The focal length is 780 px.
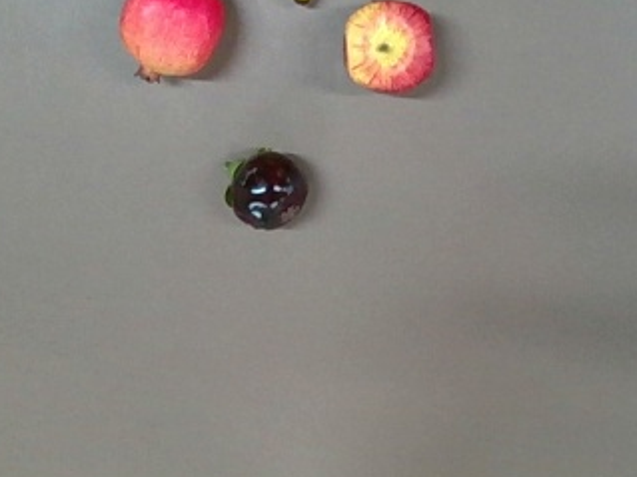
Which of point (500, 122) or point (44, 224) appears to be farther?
point (44, 224)

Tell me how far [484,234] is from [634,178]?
12.3 centimetres

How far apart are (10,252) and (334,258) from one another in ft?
0.935

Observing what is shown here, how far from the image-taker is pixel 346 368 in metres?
0.665

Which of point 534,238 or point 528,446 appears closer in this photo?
point 534,238

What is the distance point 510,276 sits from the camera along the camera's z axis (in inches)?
24.78

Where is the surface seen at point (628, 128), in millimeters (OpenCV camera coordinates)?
(238, -84, 592)

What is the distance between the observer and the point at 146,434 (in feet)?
2.310

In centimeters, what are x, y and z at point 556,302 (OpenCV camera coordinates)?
(19.5, 5.3, 62.9)

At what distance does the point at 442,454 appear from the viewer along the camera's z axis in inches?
26.46

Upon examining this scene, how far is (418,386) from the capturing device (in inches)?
26.00

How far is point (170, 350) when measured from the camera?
0.683m

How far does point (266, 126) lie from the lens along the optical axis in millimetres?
629

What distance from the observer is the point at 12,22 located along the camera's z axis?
63.6 centimetres

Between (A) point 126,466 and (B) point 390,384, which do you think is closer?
(B) point 390,384

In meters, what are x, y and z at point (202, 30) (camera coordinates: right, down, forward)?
(-0.083, -0.149, 0.561)

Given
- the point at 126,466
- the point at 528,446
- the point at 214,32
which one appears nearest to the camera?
the point at 214,32

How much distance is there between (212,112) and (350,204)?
0.441ft

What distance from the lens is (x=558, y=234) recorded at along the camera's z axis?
617 mm

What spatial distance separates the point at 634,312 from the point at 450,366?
0.156 m

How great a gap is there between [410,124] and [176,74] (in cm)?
18.4

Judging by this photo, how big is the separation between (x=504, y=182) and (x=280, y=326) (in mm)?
222

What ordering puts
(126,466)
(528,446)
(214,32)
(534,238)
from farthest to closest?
(126,466), (528,446), (534,238), (214,32)
